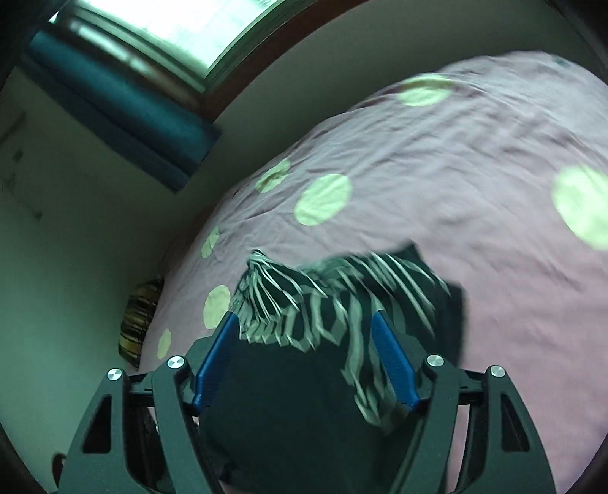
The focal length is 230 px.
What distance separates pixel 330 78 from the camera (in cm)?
51.0

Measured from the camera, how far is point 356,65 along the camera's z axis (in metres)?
0.466

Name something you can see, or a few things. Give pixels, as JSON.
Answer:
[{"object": "pale wall", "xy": [76, 228]}, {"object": "blue curtain", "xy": [114, 99]}]

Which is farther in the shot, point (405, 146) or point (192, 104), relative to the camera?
point (192, 104)

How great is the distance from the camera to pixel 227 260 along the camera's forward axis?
1.699 ft

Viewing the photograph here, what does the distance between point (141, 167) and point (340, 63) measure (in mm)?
668

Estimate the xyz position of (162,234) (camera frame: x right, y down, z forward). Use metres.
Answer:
(-0.850, -0.117, 1.199)

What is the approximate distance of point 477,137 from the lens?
0.214m

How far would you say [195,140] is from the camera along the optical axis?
614mm

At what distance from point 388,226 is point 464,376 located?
0.208 meters

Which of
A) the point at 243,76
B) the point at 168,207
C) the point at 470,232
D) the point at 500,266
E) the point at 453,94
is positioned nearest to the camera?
the point at 500,266

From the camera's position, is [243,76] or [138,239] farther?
[138,239]

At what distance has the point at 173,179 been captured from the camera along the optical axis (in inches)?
24.83

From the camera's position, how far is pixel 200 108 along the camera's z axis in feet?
1.991

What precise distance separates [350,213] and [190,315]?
46.7 centimetres

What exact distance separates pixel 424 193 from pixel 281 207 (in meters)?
0.287

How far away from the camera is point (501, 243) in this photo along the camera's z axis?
0.153 metres

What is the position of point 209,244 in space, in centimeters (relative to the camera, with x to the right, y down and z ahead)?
(-28.7, -2.9, 65.4)
